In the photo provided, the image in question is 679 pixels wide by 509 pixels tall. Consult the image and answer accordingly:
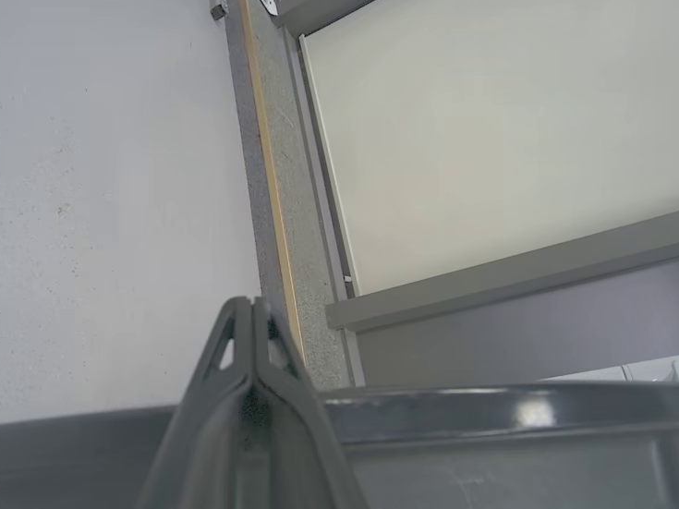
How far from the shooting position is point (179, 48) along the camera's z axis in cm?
131.1

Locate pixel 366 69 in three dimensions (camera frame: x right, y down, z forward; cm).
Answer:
(9.7, -70.0, 175.0)

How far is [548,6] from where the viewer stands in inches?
60.14

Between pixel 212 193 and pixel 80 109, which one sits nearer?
pixel 80 109

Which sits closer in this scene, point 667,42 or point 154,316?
point 154,316

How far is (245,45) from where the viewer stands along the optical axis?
5.204 ft

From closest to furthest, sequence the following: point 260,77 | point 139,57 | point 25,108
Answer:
point 25,108 → point 139,57 → point 260,77

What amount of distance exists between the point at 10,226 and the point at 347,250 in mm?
1100

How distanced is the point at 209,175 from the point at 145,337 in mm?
570

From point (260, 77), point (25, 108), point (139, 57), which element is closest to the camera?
point (25, 108)

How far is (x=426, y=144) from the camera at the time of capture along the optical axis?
1.574 m

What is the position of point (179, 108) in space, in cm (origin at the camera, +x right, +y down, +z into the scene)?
(-44.5, -41.0, 121.1)

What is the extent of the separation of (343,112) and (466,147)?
49.0 centimetres

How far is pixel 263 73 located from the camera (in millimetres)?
1566

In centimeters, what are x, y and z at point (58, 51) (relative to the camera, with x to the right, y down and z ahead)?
(-57.7, -42.4, 84.8)

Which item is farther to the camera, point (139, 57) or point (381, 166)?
point (381, 166)

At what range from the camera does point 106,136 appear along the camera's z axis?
912mm

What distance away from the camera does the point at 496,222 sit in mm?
1436

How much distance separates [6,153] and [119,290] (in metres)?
0.307

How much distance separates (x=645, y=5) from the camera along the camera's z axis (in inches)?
55.90

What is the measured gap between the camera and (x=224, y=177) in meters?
1.326

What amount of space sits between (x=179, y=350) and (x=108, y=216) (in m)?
0.313

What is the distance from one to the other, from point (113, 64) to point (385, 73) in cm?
101.7
